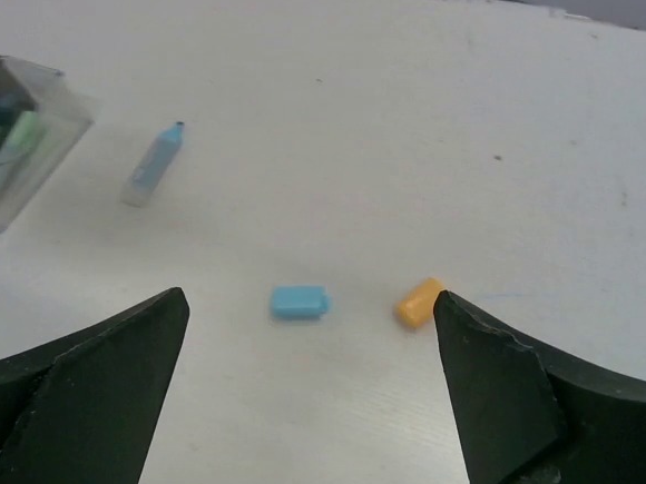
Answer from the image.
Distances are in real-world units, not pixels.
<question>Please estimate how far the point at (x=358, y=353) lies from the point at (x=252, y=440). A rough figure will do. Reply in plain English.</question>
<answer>Straight-line distance, the point at (x=358, y=353) to the point at (x=252, y=440): 0.10 m.</answer>
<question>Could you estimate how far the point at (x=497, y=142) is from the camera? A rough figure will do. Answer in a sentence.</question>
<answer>The estimated depth of the point at (x=497, y=142) from the camera is 0.42 m.</answer>
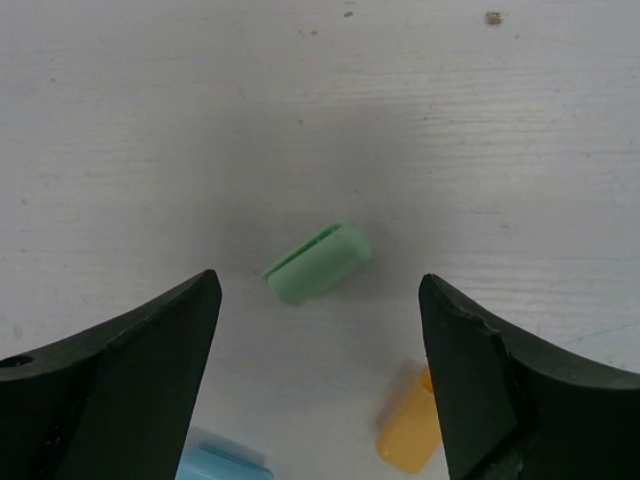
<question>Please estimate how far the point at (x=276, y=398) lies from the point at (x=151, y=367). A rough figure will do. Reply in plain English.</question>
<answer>Straight-line distance, the point at (x=276, y=398) to the point at (x=151, y=367): 0.12 m.</answer>
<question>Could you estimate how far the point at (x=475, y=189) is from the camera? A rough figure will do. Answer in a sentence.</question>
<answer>The estimated depth of the point at (x=475, y=189) from the camera is 0.18 m.</answer>
